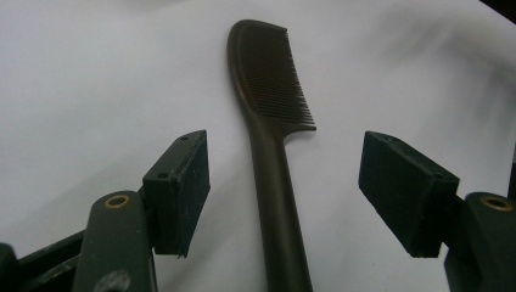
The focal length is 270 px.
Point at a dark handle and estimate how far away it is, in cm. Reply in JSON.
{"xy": [284, 248], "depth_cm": 11.8}
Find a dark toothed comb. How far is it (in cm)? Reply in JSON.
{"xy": [262, 69], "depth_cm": 18.5}
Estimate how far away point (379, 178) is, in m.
0.094
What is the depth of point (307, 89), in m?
0.197
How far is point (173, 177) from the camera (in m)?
0.069
